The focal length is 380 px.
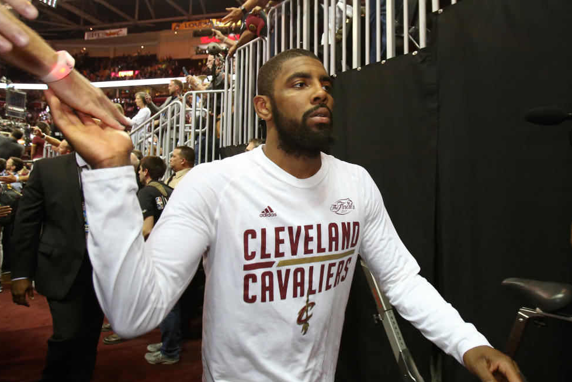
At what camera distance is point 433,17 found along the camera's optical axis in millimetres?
2610

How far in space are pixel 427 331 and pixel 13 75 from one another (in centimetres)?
4168

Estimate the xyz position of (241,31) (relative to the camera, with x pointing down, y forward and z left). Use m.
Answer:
(-2.60, 6.33, 0.74)

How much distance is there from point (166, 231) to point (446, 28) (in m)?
2.25

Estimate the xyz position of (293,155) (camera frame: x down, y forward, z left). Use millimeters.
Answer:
(-147, 1597, -29)

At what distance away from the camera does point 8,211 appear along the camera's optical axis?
10.6ft

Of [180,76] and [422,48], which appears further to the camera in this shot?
[180,76]

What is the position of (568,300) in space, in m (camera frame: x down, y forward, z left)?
(0.41, 1.49, -1.04)

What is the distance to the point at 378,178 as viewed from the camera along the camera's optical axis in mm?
3035

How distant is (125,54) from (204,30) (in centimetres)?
834

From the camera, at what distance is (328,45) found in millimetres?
4070

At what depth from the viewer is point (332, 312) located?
4.93 ft

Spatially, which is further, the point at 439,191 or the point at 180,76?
the point at 180,76

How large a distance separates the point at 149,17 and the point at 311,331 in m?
32.2

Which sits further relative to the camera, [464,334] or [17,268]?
[17,268]

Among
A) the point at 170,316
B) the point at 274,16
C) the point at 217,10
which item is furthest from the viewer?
the point at 217,10

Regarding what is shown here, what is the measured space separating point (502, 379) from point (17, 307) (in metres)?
6.69

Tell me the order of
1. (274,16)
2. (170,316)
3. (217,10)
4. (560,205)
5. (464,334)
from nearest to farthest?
(464,334), (560,205), (170,316), (274,16), (217,10)

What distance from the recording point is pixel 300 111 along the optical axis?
1681 mm

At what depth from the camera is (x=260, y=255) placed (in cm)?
136

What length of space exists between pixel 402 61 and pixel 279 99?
1.48m

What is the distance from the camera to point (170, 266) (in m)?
1.10

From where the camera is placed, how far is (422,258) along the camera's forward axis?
8.73ft
